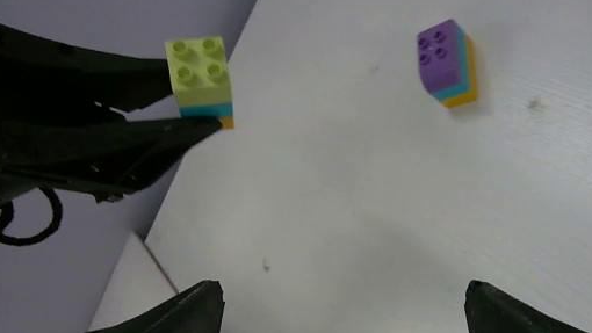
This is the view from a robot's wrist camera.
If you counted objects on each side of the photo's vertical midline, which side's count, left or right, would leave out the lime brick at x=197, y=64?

Right.

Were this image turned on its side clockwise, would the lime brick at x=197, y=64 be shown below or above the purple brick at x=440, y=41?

Above.

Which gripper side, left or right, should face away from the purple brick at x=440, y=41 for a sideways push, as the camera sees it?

Left.

